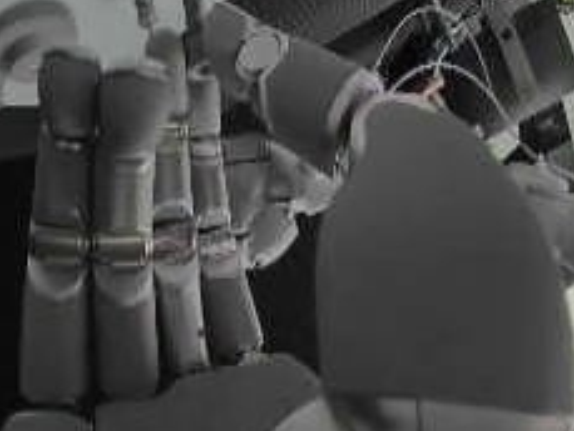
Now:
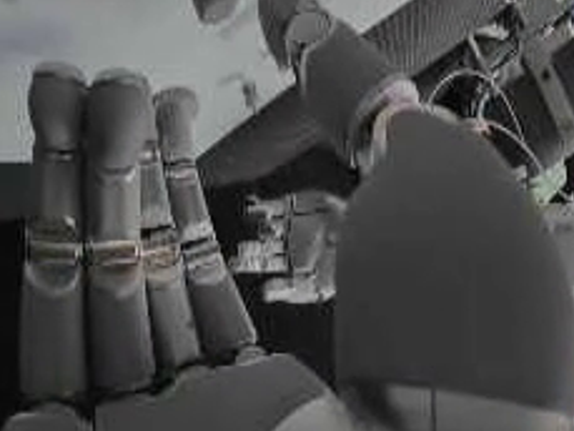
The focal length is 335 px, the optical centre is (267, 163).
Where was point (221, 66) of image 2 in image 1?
out of view
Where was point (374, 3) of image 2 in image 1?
out of view
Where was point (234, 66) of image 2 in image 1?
out of view
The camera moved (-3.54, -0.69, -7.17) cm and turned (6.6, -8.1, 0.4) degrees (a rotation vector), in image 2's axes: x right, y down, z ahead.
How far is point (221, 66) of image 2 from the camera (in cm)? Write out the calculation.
Same point in image 1: out of view, so can't triangulate
Estimated depth: about 26.6 cm
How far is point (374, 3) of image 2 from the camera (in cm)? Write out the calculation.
Same point in image 1: out of view, so can't triangulate
Estimated depth: about 29.6 cm
